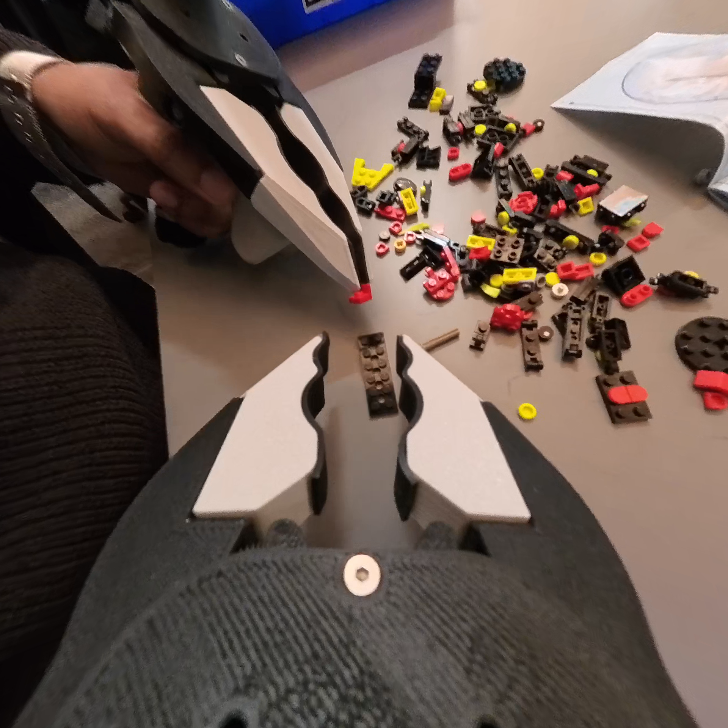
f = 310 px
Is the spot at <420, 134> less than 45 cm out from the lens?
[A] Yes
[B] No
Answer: A
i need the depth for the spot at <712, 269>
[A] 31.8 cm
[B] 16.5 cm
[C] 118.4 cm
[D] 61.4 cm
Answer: B
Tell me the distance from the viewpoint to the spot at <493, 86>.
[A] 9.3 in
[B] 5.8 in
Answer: A
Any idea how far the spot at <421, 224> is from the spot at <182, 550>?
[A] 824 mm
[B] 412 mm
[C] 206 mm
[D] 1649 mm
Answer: C
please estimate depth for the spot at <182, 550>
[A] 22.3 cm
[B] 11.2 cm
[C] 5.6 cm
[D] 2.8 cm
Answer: C
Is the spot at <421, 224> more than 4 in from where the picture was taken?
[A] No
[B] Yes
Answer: B
